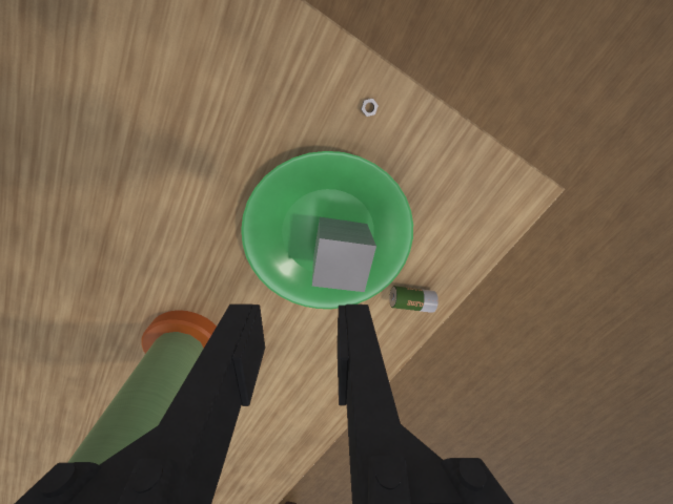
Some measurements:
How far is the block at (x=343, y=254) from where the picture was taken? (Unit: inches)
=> 9.8 in.
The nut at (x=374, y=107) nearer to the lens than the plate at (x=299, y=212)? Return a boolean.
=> true
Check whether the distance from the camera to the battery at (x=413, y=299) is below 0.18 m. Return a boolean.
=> false
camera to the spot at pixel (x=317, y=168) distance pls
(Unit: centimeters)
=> 25.8 cm.
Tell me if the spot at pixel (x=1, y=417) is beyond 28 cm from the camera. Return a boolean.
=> true
